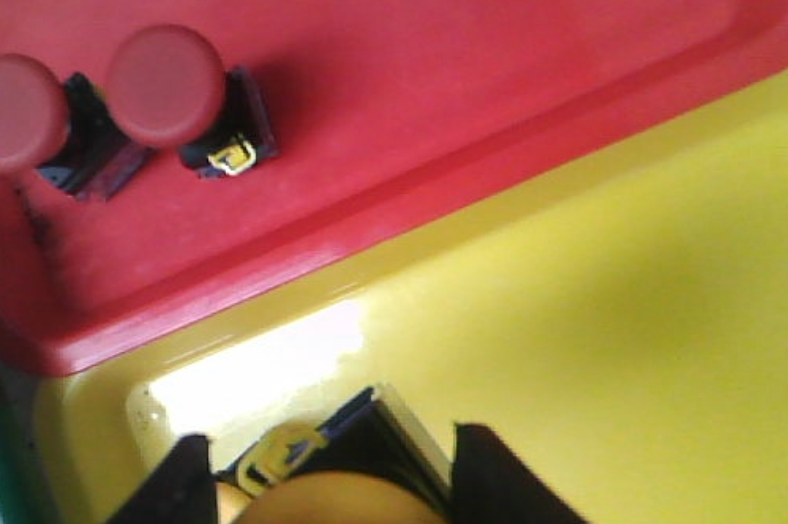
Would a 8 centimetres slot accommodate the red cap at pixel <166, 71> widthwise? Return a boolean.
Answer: true
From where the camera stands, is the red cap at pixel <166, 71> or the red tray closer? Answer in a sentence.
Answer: It looks like the red cap is nearer.
